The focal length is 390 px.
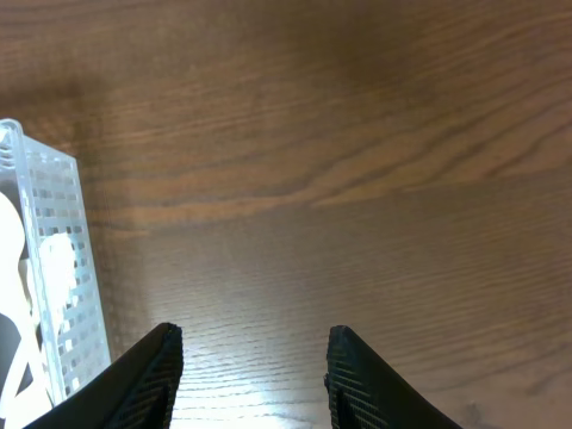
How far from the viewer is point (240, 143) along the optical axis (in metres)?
0.326

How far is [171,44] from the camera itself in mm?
325

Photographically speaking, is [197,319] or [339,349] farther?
[197,319]

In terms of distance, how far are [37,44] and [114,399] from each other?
375mm

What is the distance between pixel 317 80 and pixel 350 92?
0.030 m

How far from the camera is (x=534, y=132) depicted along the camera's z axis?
0.331 metres

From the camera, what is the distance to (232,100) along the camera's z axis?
1.068 feet

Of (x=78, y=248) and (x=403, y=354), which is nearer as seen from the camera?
(x=78, y=248)

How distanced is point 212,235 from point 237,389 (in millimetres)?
132

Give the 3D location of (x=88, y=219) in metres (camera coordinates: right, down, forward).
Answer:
(-0.172, 0.005, 0.322)

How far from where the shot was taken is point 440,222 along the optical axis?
0.329 meters

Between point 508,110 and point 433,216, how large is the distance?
4.18 inches

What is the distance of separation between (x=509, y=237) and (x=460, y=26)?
17.8 cm

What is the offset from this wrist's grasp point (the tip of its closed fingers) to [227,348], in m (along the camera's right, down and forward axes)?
(-0.042, 0.079, 0.230)

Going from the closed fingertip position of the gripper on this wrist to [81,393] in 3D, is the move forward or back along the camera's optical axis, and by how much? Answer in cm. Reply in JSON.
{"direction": "back", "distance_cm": 3.7}

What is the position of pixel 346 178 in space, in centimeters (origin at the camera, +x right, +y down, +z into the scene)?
(4.9, -3.0, 32.8)

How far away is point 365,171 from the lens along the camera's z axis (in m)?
0.328

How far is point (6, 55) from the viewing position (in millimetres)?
321

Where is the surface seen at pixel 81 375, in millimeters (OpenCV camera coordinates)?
(-151, 120, 273)

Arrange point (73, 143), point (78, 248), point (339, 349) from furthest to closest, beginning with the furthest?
point (73, 143), point (78, 248), point (339, 349)

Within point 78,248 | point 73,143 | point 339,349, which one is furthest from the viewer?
point 73,143

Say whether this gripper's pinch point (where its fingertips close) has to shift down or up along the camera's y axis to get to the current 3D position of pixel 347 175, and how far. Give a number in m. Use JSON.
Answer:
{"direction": "up", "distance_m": 0.067}

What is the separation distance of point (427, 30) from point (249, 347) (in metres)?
0.304

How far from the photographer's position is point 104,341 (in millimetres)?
317

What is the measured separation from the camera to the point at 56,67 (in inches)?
12.68

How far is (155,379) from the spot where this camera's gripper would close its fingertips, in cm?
2.8
